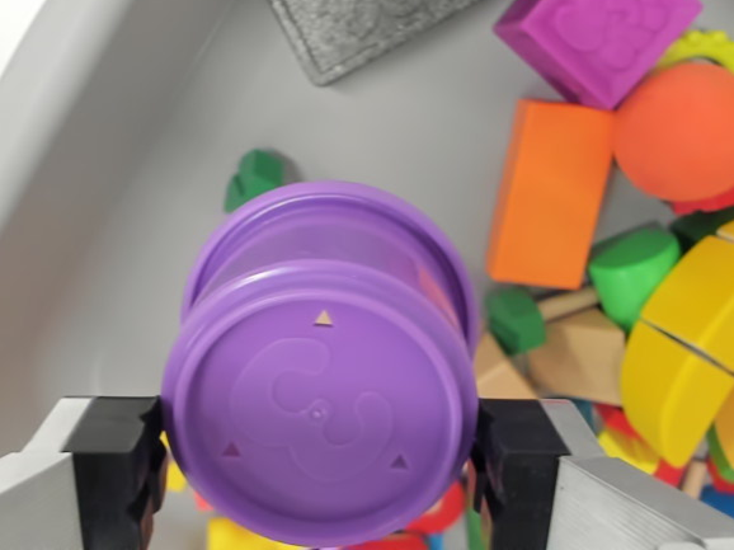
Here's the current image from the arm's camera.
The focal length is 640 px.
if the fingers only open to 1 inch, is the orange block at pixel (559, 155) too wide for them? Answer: yes
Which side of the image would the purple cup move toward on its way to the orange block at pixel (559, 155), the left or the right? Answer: right
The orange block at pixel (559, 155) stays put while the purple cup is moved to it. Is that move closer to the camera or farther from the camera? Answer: farther
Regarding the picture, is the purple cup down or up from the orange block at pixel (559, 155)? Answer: down
